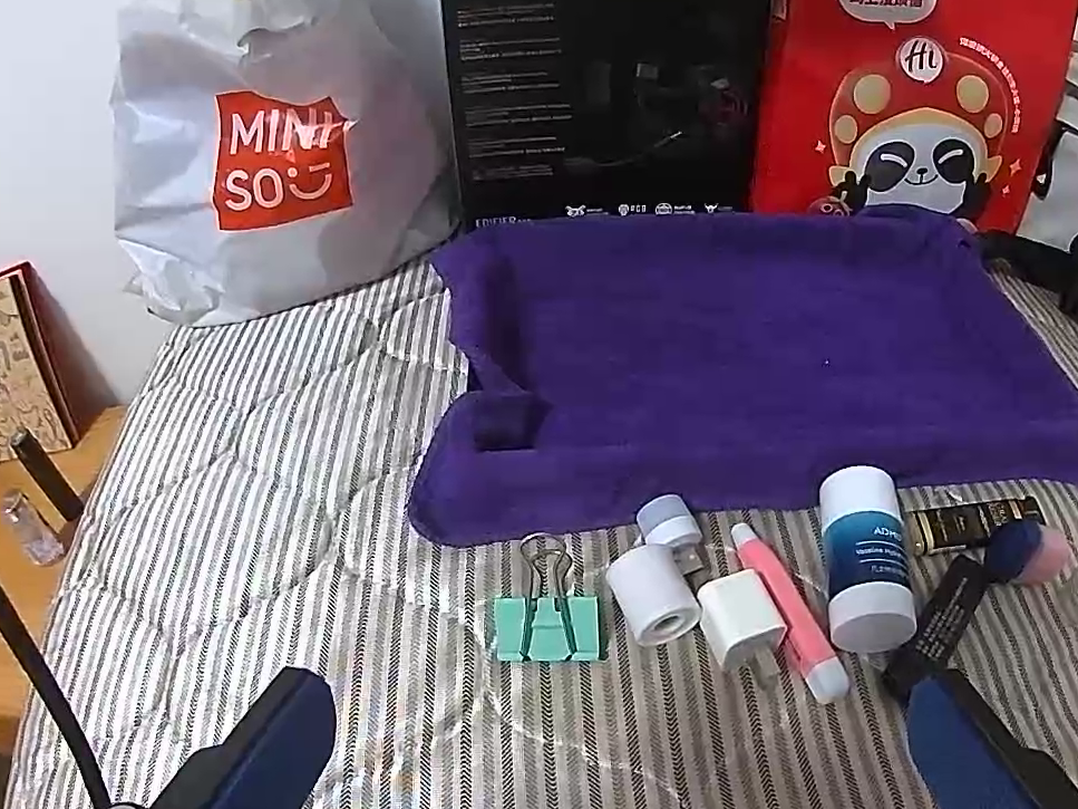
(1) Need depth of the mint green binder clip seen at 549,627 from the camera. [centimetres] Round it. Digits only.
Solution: 26
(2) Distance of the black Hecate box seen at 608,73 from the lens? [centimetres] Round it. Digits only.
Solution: 39
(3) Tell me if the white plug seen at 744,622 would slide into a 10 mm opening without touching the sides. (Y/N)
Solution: N
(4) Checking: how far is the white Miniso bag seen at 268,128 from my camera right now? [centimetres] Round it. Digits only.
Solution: 31
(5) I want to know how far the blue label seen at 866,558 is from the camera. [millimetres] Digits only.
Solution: 259
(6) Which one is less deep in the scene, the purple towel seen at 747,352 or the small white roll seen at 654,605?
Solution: small white roll
